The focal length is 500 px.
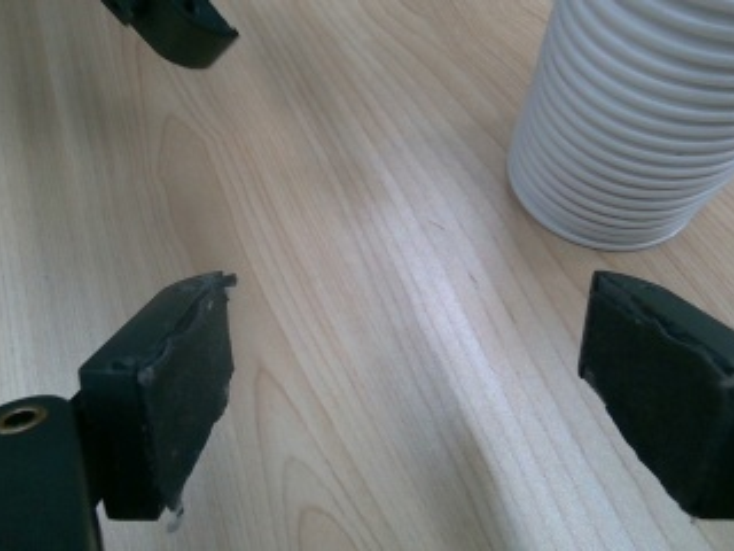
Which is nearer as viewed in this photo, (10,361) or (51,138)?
(10,361)

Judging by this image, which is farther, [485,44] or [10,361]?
[485,44]

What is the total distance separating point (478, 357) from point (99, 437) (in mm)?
124

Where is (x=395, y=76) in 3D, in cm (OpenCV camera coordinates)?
(1.3, -9.0, 22.6)

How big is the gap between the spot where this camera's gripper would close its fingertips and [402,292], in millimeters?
65

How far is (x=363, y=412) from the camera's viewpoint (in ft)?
0.523

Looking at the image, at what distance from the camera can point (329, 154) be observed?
208mm

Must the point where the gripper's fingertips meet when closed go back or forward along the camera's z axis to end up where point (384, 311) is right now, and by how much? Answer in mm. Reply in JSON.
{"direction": "forward", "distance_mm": 62}

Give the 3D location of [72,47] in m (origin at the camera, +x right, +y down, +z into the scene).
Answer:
(-0.148, -0.114, 0.247)

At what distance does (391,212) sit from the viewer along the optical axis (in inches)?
7.60

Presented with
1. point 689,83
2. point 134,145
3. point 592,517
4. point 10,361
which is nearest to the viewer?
point 689,83

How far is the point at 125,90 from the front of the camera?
232mm

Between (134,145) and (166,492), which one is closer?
(166,492)

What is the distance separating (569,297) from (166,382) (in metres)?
0.144

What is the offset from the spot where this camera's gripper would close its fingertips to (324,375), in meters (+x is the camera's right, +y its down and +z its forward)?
(-0.023, 0.027, 0.053)

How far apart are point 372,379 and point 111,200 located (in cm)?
13.1

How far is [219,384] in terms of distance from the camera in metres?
0.089

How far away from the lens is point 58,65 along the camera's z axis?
0.794 feet

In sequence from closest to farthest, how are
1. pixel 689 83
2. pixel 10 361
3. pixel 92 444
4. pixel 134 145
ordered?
pixel 92 444 → pixel 689 83 → pixel 10 361 → pixel 134 145

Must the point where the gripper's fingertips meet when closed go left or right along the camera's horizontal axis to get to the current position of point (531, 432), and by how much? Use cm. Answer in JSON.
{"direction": "right", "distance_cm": 4.2}

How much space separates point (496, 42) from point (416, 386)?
16.8 centimetres

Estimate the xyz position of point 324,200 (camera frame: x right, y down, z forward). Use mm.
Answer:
(-17, -29, 197)

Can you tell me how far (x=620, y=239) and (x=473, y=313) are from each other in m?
0.058

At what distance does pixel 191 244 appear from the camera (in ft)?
0.628

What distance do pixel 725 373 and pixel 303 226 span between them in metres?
0.150

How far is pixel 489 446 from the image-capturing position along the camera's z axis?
0.501ft

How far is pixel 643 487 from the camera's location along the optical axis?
0.145 meters
